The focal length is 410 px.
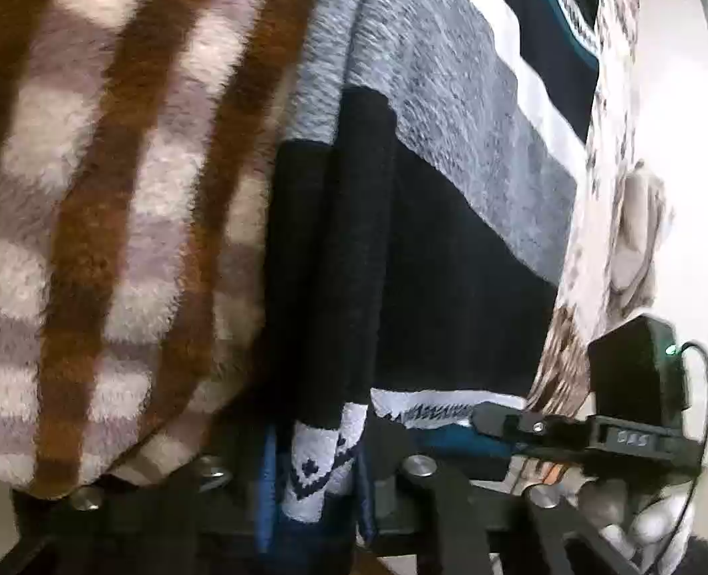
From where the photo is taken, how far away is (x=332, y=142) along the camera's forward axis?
0.093 metres

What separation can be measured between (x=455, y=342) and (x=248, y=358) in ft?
0.281

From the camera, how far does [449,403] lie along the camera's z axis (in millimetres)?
168

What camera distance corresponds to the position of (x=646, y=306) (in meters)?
0.645

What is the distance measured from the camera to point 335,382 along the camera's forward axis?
0.297 ft

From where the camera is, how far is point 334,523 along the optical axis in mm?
97

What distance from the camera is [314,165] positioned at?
3.67 inches

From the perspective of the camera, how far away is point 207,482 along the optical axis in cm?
7.8

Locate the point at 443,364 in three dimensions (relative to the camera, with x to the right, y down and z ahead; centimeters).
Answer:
(3.5, 3.0, 15.6)

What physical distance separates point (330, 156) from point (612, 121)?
0.603 m

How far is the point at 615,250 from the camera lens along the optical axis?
0.622 meters

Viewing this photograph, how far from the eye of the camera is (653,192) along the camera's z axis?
61.2 centimetres

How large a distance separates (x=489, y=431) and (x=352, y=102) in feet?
0.502

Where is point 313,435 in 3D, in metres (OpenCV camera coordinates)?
(-0.009, 0.035, 0.091)

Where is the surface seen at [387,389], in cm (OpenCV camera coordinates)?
(1.2, 3.6, 14.2)

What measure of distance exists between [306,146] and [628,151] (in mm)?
784
